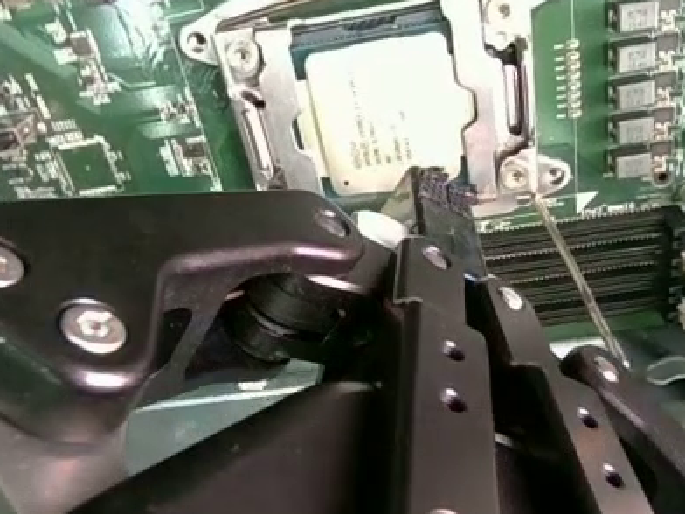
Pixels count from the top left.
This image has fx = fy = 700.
The depth at the spot at (236, 175) is 0.216 m.
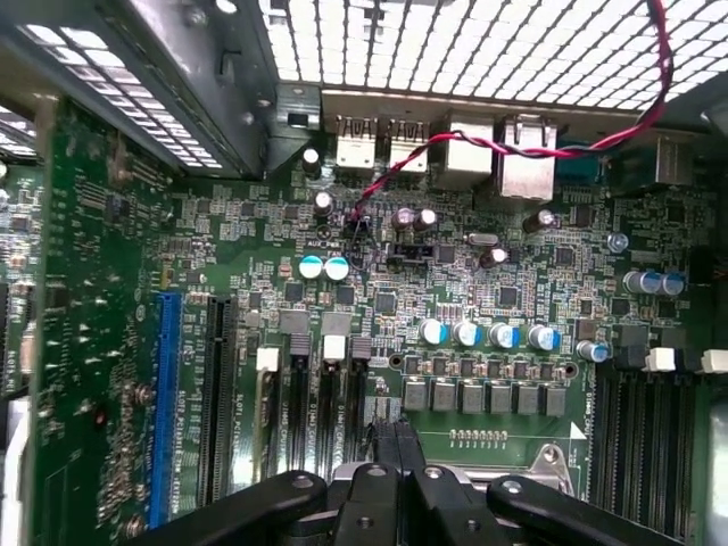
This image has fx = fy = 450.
The depth at the spot at (224, 251) is 0.163 m.
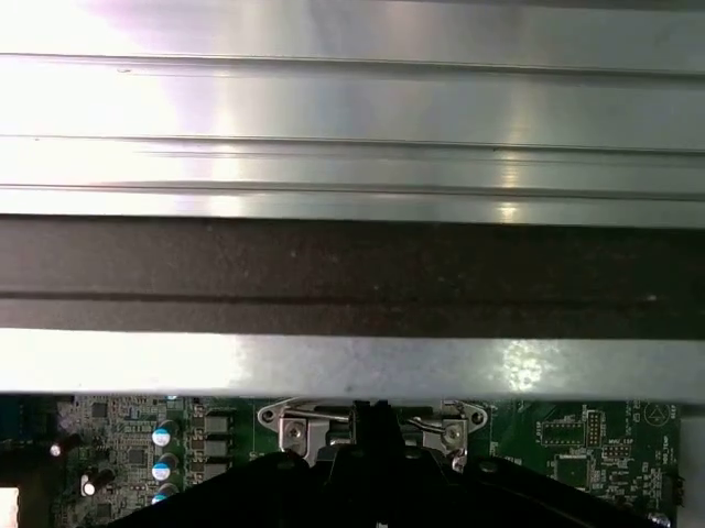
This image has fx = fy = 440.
The depth at the spot at (261, 450) is 0.195 m.
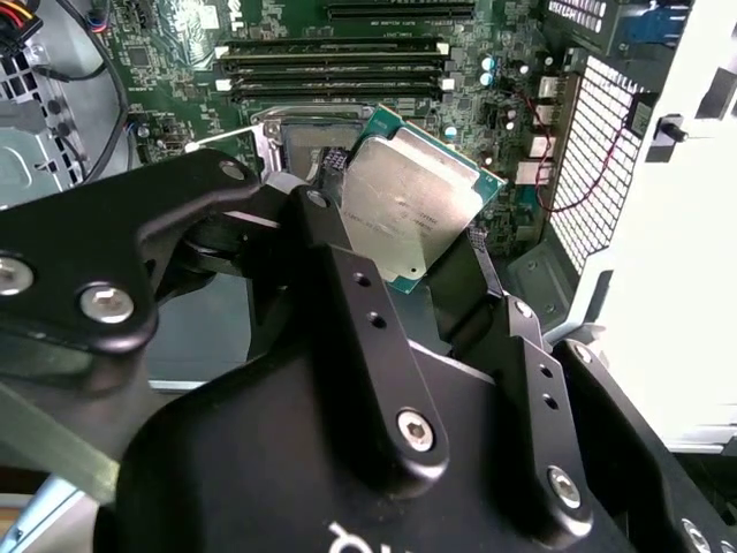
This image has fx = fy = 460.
The depth at the spot at (538, 399) is 0.088 m.
